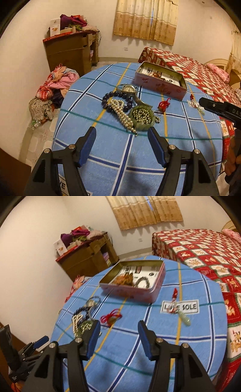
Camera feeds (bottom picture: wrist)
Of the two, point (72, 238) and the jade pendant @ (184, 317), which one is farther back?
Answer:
point (72, 238)
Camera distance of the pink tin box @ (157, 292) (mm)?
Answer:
226 mm
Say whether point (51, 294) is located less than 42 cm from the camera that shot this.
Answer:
no
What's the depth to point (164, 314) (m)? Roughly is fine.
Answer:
0.19 m
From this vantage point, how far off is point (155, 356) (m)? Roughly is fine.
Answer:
0.06 m
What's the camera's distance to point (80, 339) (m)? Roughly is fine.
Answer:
0.07 m
